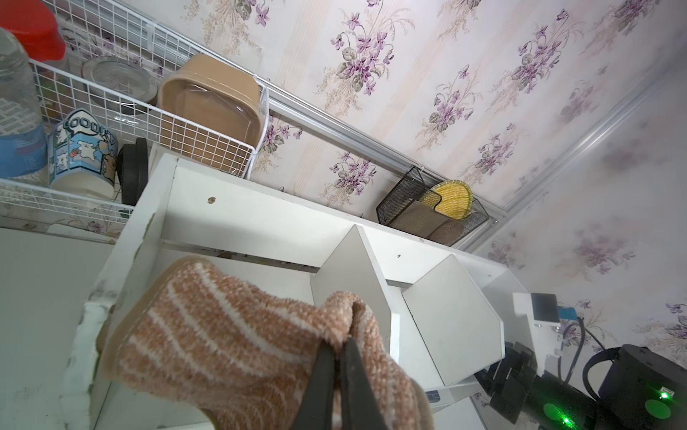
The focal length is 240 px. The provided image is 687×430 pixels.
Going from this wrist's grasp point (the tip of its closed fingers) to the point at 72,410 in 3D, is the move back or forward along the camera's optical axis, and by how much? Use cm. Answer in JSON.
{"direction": "forward", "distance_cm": 2.1}

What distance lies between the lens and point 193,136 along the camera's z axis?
1.046ft

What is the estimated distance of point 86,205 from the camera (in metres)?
0.277

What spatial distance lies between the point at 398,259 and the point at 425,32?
378 mm

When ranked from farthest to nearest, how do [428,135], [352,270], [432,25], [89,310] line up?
[428,135], [432,25], [352,270], [89,310]

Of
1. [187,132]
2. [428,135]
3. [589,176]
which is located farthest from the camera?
[589,176]

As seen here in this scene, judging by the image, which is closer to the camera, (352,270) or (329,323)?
(329,323)

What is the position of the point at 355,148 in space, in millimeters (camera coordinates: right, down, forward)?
(31, -119, 477)

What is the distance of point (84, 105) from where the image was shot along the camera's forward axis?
0.268m

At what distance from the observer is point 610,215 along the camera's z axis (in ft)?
2.041

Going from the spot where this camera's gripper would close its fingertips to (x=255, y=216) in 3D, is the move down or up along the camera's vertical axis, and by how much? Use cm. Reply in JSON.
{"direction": "up", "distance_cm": 4.6}

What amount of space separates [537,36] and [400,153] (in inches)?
13.19

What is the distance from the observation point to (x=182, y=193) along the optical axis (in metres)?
0.208

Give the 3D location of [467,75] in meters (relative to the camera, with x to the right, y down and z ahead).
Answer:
(0.264, -0.263, 0.495)

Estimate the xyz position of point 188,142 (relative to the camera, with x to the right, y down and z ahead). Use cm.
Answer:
(-20.2, -8.8, 32.3)

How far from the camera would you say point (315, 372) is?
0.075 m

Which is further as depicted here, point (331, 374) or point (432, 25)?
point (432, 25)

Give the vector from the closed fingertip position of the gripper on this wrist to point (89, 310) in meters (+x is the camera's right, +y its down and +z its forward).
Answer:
(-0.112, -0.009, 0.013)

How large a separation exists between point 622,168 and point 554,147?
0.152 meters

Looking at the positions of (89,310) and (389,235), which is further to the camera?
(389,235)

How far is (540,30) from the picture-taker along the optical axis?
0.472 m

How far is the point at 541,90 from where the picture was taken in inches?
21.92

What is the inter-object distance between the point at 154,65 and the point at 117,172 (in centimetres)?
15.5

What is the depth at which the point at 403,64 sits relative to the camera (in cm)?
45.3

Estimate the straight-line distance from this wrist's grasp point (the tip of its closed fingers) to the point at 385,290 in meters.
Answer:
0.137

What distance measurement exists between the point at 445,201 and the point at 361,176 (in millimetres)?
231

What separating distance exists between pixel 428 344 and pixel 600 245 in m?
0.618
